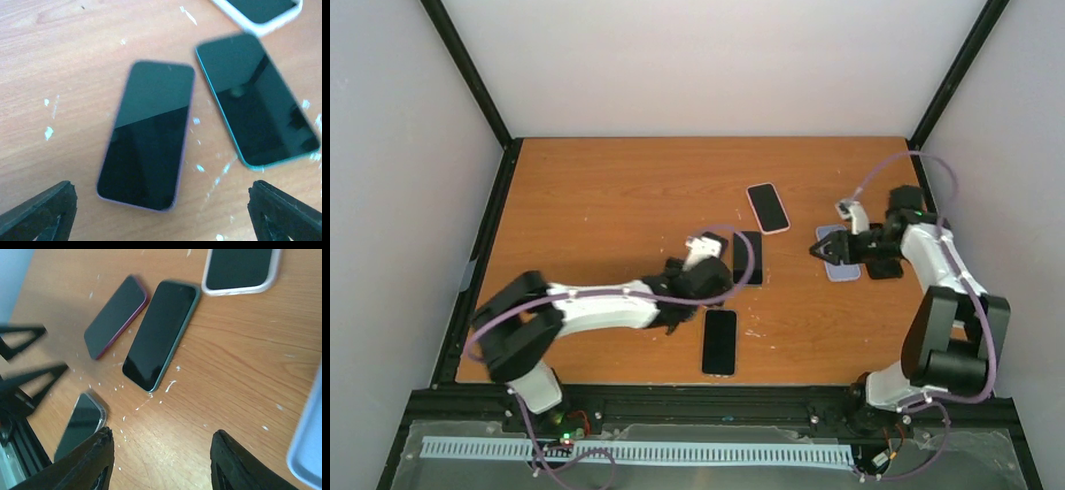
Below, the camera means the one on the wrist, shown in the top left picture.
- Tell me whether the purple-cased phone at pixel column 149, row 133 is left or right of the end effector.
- Left.
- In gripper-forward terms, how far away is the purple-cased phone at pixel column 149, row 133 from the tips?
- 9.2 centimeters.
